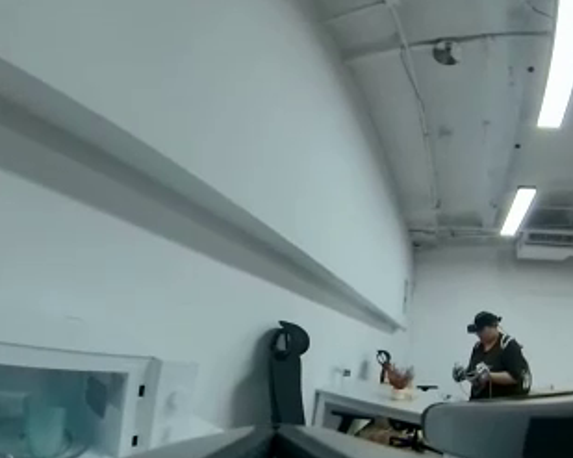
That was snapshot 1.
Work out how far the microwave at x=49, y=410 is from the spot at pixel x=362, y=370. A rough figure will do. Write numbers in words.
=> two hundred sixty-two centimetres
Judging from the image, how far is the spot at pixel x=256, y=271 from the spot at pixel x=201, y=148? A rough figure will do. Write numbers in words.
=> fifty-nine centimetres
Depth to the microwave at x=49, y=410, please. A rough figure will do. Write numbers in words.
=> thirty centimetres
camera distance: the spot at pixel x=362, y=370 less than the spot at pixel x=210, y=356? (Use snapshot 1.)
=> nope
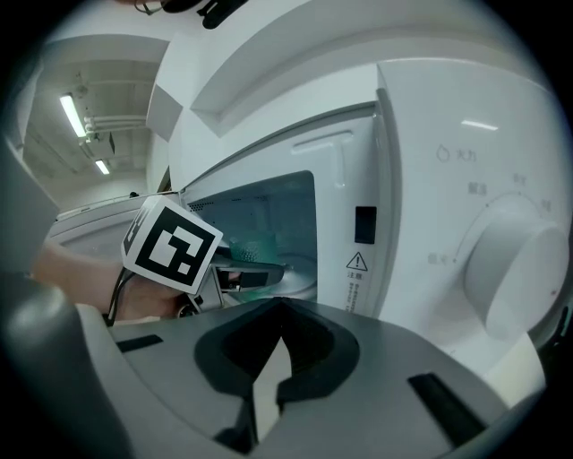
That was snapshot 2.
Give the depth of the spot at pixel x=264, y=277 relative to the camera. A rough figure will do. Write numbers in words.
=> seventeen centimetres
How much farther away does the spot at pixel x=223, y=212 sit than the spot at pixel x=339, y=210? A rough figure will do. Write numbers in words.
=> twenty-five centimetres
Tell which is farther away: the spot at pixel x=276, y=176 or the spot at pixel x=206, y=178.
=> the spot at pixel x=206, y=178
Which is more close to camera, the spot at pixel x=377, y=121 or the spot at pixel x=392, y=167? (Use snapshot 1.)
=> the spot at pixel x=377, y=121
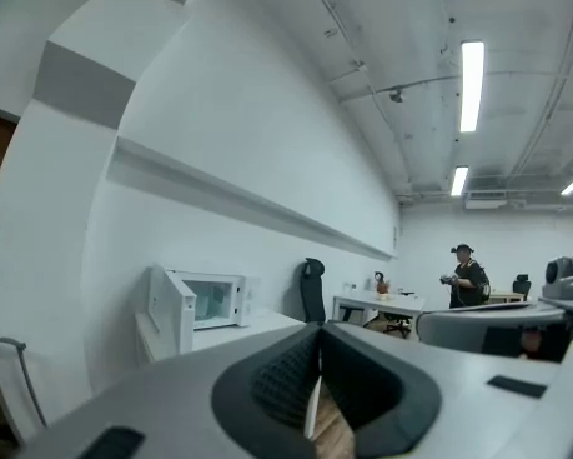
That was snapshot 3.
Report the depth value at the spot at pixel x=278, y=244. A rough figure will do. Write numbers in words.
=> one hundred forty-five centimetres
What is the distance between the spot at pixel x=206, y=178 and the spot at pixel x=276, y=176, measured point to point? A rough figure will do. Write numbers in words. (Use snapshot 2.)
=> thirteen centimetres
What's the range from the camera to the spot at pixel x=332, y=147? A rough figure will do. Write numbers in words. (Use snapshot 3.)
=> one hundred seventy-six centimetres
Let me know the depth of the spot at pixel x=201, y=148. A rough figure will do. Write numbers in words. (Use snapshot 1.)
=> seventy-six centimetres
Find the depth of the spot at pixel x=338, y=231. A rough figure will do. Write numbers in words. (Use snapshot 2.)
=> eight centimetres
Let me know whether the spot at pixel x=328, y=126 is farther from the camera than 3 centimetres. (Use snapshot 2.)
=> yep
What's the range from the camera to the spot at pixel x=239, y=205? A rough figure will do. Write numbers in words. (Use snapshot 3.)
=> one hundred twenty centimetres
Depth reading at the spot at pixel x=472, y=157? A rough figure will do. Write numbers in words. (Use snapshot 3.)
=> two hundred eighteen centimetres
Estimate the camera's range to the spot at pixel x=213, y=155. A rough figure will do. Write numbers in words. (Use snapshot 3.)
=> ninety-one centimetres
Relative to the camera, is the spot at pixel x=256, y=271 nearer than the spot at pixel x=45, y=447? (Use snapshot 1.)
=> nope
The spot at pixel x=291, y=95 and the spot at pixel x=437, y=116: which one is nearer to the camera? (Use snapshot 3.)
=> the spot at pixel x=291, y=95
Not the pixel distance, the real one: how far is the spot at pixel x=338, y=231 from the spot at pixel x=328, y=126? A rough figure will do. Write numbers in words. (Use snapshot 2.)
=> six centimetres
